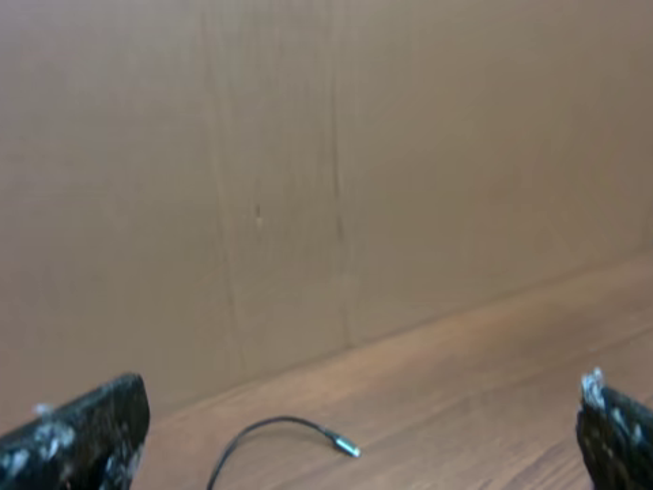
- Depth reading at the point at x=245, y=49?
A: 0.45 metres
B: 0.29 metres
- A
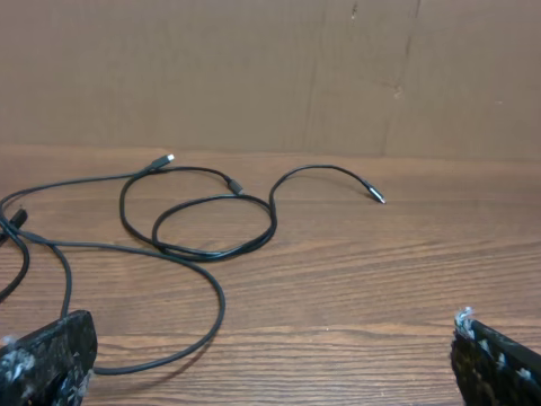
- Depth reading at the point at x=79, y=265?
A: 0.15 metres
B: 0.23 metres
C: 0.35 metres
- C
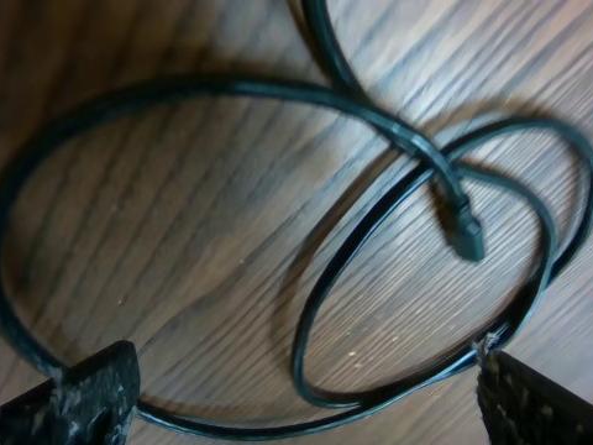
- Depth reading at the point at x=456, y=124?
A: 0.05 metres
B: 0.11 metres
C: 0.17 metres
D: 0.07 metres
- B
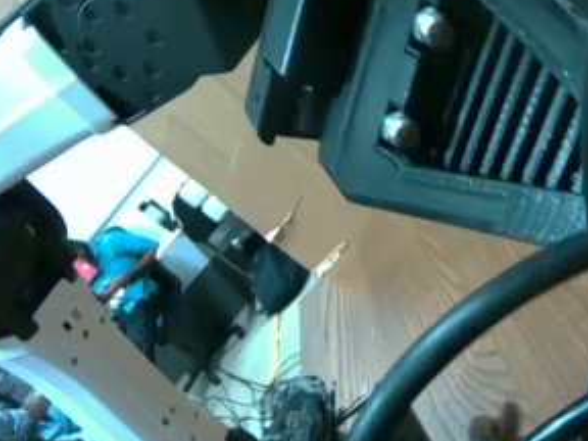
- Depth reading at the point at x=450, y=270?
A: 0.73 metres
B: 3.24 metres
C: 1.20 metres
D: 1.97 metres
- A
